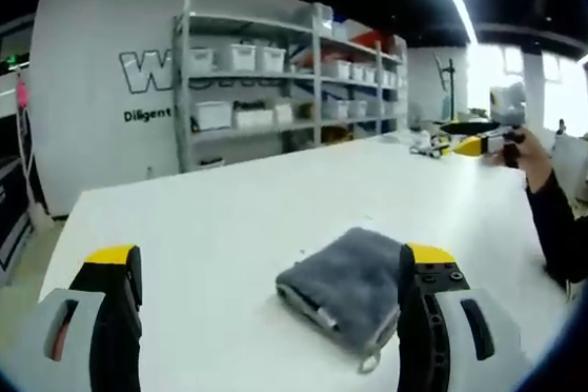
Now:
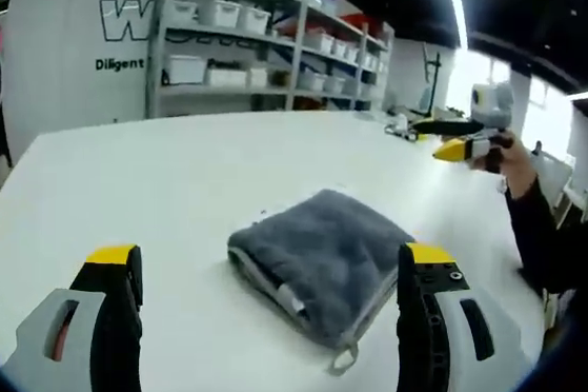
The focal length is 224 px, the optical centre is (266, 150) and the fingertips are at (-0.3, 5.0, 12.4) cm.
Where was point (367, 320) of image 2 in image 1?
[388, 330]
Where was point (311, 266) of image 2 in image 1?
[342, 291]
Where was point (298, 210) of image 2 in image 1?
[331, 248]
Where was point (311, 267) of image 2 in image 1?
[342, 292]
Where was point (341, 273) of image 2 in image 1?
[365, 295]
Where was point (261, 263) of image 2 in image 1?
[303, 294]
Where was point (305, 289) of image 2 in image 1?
[337, 310]
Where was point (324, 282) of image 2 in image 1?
[352, 303]
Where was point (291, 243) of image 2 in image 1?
[326, 276]
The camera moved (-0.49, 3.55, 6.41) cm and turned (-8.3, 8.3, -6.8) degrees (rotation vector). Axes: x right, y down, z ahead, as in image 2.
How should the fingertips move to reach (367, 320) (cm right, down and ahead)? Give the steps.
Same point in image 1: (388, 330)
Lens distortion: too large to triangulate
Depth by eye ≈ 14.7 cm
Right of the camera ≈ 9.4 cm
Down from the camera ≈ 15.9 cm
From the fingertips = (right, down, depth) − fingertips = (9.4, 15.9, 14.7) − (-0.3, 5.0, 12.4) = (9.7, 10.9, 2.3) cm
Would closing now pinch that exact spot? no
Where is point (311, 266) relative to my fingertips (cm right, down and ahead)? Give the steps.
Same point in image 1: (342, 291)
Lens distortion: too large to triangulate
Depth by eye ≈ 18.6 cm
Right of the camera ≈ 4.2 cm
Down from the camera ≈ 10.8 cm
From the fingertips = (right, down, depth) − fingertips = (4.2, 10.8, 18.6) − (-0.3, 5.0, 12.4) = (4.5, 5.8, 6.2) cm
Would closing now pinch that exact spot? no
